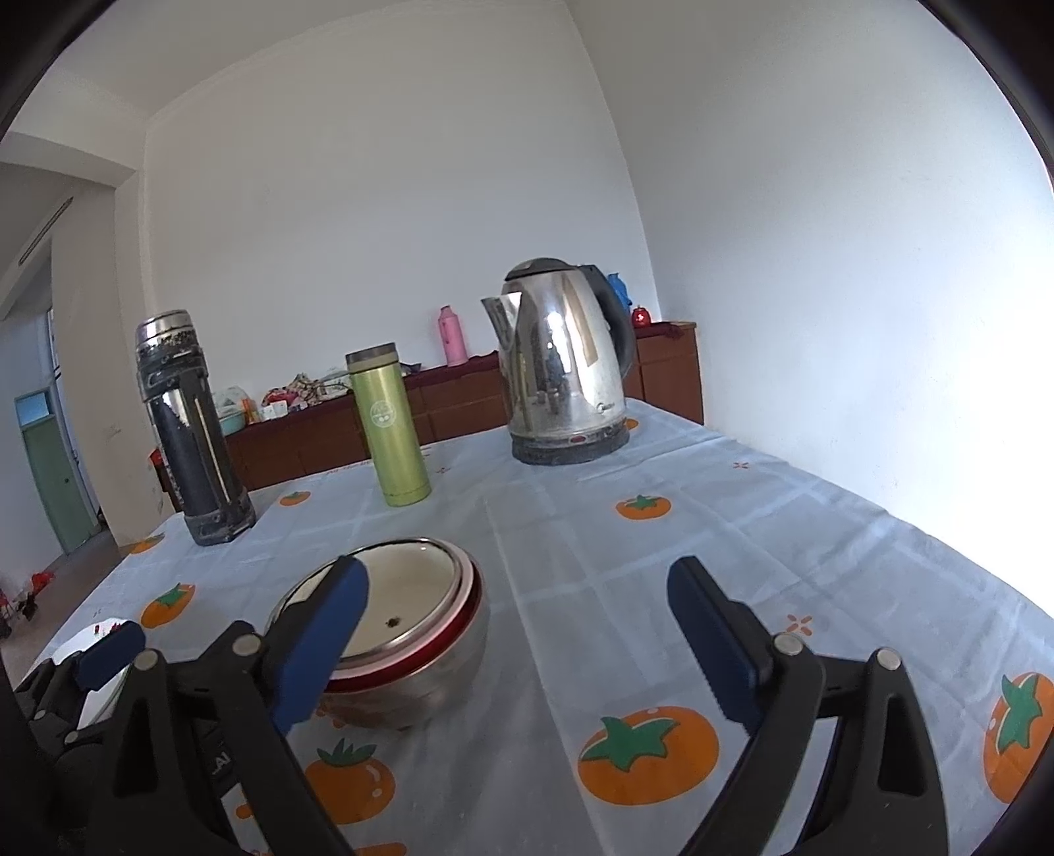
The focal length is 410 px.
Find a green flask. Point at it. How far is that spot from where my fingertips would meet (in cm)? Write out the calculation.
Where the fingertips would meet: at (518, 562), depth ≈ 12.9 cm
Green flask: at (375, 373), depth ≈ 41.7 cm
Ahead = object depth - fingertip depth = 41.7 - 12.9 = 28.8 cm
Right of the fingertips ≈ -15.4 cm
Down from the fingertips ≈ -12.2 cm
Distance = sqrt(ahead^2 + right^2 + down^2) = sqrt(28.8^2 + (-15.4)^2 + (-12.2)^2) = 34.9 cm
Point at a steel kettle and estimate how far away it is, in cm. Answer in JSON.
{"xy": [561, 325], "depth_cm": 45.4}
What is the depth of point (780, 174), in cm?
107.8
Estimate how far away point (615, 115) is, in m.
2.01
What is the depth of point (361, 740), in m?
0.16
